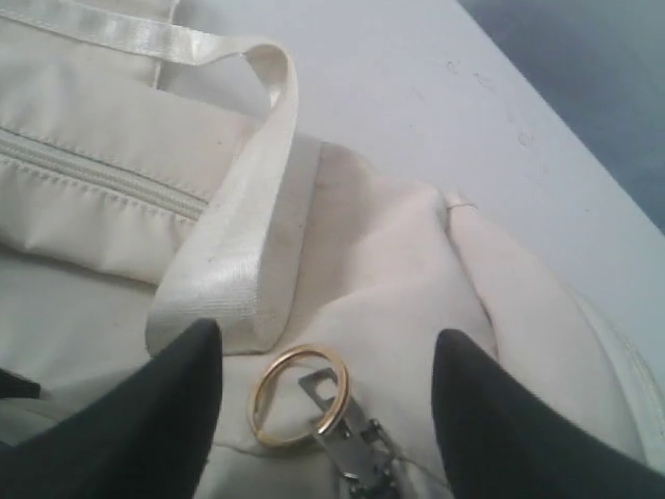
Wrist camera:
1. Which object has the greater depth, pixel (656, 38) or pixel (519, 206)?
Pixel (656, 38)
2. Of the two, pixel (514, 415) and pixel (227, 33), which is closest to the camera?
Pixel (514, 415)
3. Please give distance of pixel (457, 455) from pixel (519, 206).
Approximately 0.265 m
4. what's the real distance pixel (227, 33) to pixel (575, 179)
Approximately 0.250 m
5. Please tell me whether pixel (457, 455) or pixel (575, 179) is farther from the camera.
Pixel (575, 179)
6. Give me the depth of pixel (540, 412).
Approximately 0.084 m
